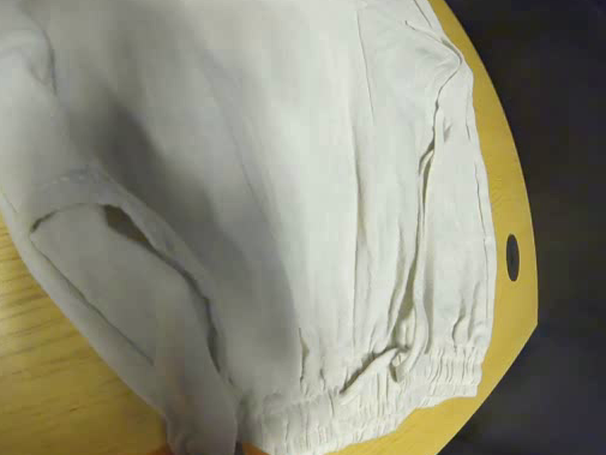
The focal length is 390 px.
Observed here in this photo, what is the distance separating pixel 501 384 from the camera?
55.5 centimetres

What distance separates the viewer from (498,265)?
371 millimetres

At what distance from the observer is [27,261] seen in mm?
89

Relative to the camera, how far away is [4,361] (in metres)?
0.084

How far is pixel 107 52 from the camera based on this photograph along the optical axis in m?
0.109

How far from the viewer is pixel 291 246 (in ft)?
0.517

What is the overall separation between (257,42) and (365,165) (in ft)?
0.289

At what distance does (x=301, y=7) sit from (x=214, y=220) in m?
0.153

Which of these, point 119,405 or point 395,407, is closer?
point 119,405

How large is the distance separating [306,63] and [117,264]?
0.470 ft

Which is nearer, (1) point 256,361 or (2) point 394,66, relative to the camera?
(1) point 256,361

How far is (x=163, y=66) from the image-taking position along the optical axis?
12.4 centimetres

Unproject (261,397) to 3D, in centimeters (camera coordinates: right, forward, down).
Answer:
(-1.4, 14.0, 7.7)

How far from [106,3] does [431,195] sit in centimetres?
22.3

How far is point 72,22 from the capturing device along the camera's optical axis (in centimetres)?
9.9

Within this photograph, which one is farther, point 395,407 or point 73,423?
point 395,407

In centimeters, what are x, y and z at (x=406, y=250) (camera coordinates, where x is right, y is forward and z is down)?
(6.1, 21.8, 1.3)

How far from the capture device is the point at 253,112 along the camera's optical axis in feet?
0.495

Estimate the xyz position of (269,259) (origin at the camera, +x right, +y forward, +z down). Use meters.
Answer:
(-0.013, 0.148, 0.014)

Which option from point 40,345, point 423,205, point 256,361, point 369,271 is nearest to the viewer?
point 40,345

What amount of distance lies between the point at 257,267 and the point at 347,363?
7.8cm

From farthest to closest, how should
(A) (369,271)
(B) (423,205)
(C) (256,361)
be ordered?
1. (B) (423,205)
2. (A) (369,271)
3. (C) (256,361)
